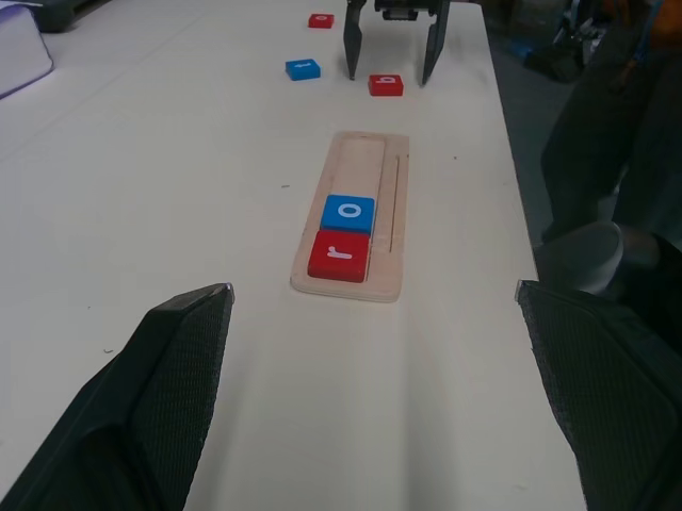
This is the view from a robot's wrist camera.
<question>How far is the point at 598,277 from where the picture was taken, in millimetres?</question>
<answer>419</answer>
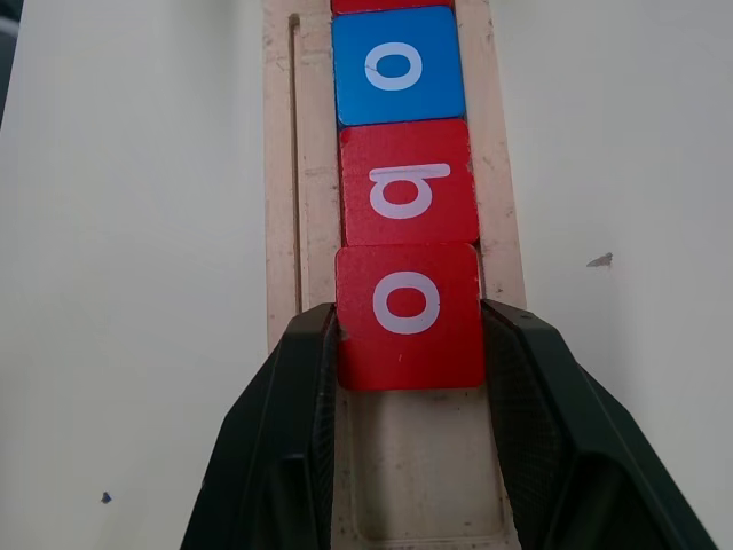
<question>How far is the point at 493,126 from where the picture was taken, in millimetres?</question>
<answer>110</answer>
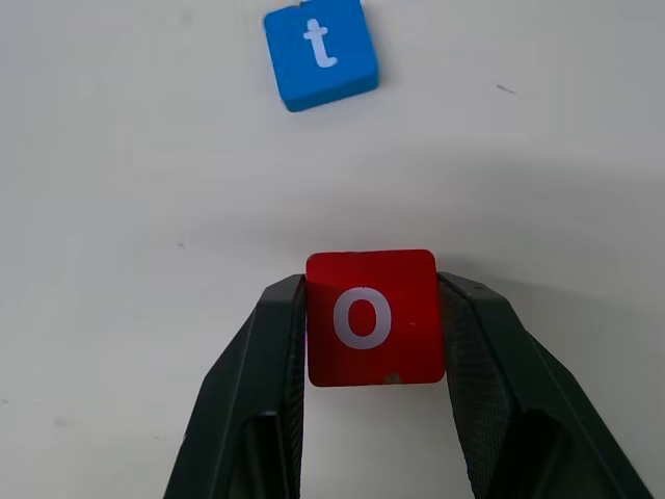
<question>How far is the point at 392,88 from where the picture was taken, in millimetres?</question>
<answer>136</answer>
